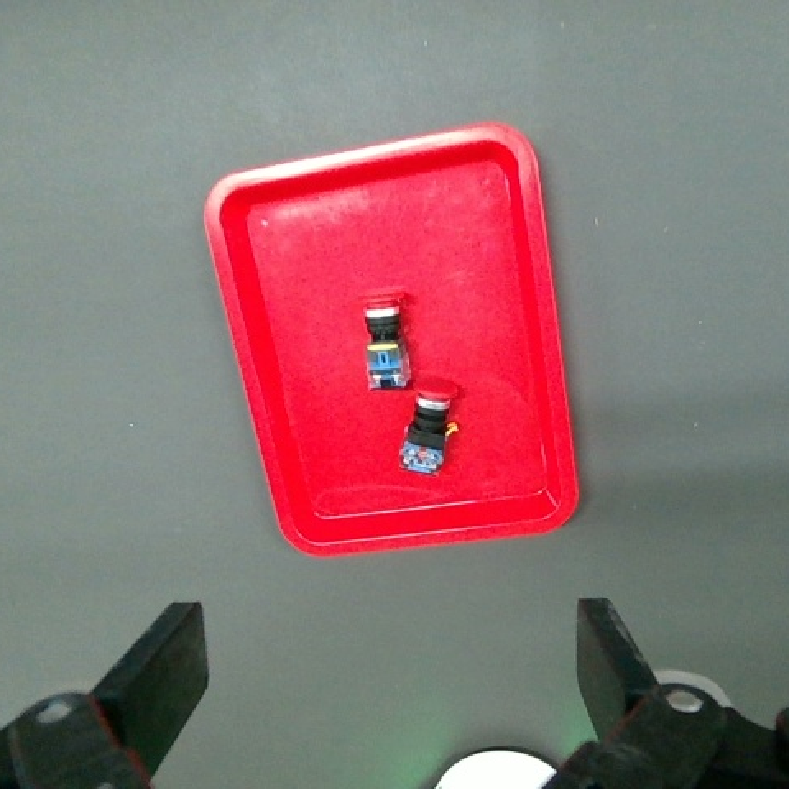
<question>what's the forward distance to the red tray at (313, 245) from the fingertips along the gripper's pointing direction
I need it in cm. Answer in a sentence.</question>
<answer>The remaining forward travel before the fingers are even with the red tray at (313, 245) is 38.2 cm.</answer>
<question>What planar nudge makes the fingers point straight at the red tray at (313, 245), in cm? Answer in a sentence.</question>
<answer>Along its own axes, the gripper should go toward the red tray at (313, 245) by 9.1 cm left and 15.9 cm up.</answer>
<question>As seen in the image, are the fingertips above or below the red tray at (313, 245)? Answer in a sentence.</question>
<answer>The fingertips appear below the red tray at (313, 245) in the image.</answer>
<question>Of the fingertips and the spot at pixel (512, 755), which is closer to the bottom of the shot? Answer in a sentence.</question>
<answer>The spot at pixel (512, 755) is nearer the bottom of the shot than the fingertips.</answer>
